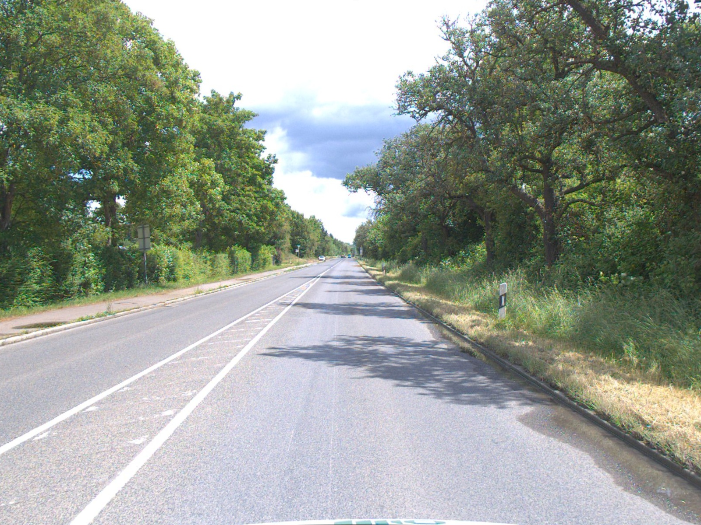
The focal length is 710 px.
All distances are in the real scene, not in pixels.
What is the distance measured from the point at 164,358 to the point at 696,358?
24.9ft

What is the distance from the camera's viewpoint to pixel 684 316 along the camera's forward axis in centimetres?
1118

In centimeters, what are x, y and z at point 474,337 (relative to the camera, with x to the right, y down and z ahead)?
(234, 134, 1335)

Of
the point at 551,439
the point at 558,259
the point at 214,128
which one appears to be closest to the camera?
the point at 551,439

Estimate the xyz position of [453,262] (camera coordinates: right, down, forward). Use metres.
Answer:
(5.99, -0.02, 41.17)

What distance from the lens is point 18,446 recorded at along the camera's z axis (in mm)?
5800

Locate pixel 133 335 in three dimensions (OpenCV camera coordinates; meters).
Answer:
(-4.54, 1.45, 14.80)

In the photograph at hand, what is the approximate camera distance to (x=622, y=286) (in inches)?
634

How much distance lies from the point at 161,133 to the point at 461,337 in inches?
767

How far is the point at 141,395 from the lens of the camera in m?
7.94

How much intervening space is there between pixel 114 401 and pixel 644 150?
1060 cm

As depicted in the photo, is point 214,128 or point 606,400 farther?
point 214,128

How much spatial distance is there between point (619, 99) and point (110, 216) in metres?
24.1

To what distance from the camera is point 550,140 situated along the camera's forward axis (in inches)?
705

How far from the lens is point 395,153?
54.2 m

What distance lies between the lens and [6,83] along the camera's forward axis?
2133 cm

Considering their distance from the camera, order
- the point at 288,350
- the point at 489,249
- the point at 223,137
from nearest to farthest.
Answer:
the point at 288,350 < the point at 489,249 < the point at 223,137

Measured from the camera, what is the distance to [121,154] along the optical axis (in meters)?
25.0

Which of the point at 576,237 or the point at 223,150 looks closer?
the point at 576,237

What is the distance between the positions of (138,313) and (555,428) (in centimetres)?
1771

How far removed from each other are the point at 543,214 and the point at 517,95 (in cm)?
419

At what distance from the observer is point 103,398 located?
7815 millimetres
